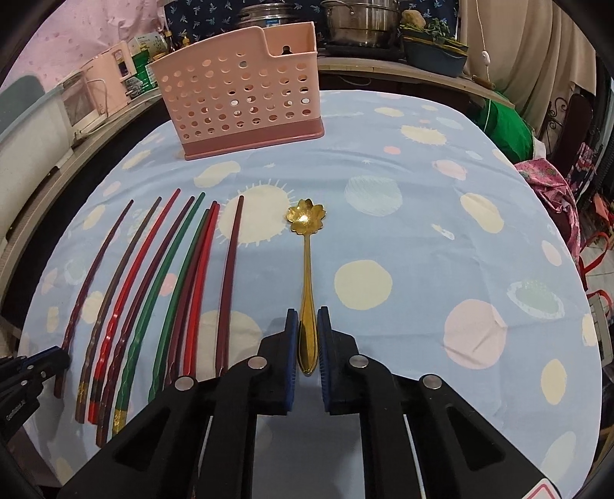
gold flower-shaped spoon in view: yes
